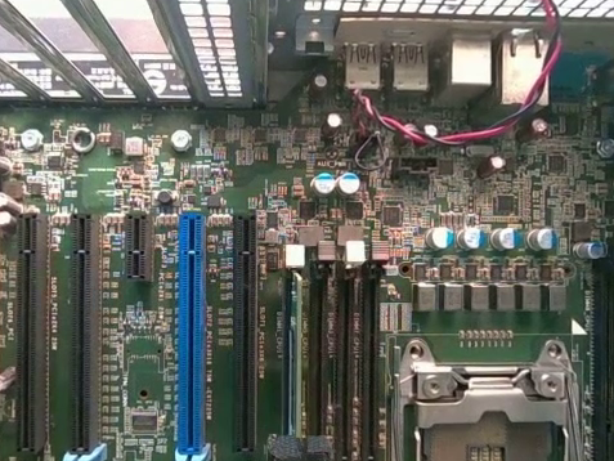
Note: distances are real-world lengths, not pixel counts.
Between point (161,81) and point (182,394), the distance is 11.5 centimeters.
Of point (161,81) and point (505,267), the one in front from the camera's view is point (161,81).
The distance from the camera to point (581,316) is 21.1 centimeters.
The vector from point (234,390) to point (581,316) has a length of 14.3 centimeters.
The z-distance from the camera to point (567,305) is 21.0 centimeters.
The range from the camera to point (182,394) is 18.7 centimeters.
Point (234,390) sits 19.3 centimeters from the camera.
